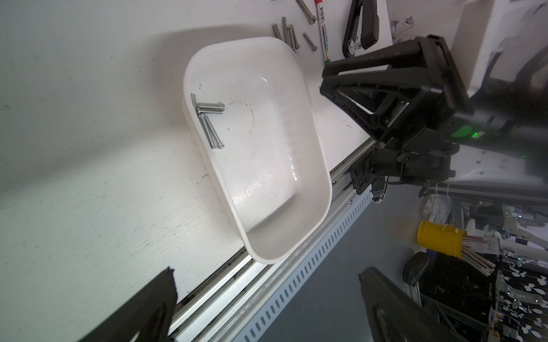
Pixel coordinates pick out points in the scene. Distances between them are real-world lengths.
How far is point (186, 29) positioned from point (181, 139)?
124mm

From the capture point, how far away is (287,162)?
0.33 metres

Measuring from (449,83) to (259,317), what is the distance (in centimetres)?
36.7

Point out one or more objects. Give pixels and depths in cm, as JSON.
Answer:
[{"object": "metal rail", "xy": [237, 284], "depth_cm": 28.5}]

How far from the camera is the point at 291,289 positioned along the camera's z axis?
0.35 m

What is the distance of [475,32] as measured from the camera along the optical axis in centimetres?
13.3

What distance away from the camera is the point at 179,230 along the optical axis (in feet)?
0.78

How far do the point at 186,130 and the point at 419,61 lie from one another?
0.25 m

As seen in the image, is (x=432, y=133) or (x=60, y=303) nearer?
(x=432, y=133)

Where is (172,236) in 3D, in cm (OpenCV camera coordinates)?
(-12.0, 7.7, 23.2)

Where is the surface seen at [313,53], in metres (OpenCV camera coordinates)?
(0.078, -0.200, 0.352)

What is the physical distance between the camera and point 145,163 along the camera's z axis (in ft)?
0.70

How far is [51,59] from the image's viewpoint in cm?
17.0

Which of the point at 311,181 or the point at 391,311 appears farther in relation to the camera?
the point at 311,181

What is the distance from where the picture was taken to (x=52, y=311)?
17.7 centimetres

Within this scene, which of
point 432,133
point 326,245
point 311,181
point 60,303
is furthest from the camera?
point 326,245

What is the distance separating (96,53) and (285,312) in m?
0.43

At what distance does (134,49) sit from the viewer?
0.666 feet
